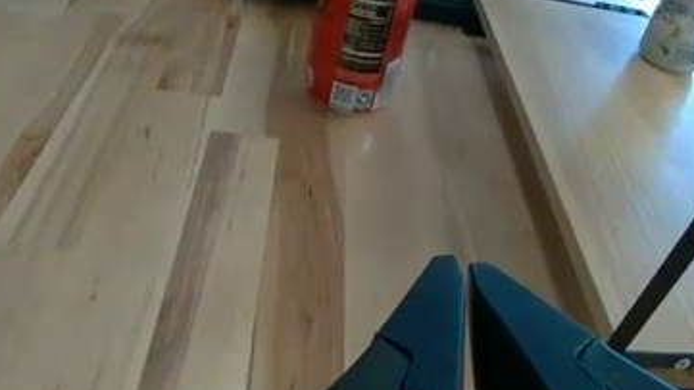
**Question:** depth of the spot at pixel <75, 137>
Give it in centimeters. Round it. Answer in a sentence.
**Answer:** Looking through the camera, the spot at pixel <75, 137> is about 39 cm away.

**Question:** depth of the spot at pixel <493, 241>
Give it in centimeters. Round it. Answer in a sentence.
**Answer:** Looking through the camera, the spot at pixel <493, 241> is about 38 cm away.

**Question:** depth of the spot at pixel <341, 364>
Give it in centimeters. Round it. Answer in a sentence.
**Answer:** Looking through the camera, the spot at pixel <341, 364> is about 30 cm away.

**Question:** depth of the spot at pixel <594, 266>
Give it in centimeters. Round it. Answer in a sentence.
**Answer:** Looking through the camera, the spot at pixel <594, 266> is about 31 cm away.

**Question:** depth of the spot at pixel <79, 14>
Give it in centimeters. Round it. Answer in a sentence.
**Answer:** Looking through the camera, the spot at pixel <79, 14> is about 50 cm away.

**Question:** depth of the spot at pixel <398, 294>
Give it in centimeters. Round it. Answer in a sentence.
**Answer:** Looking through the camera, the spot at pixel <398, 294> is about 33 cm away.

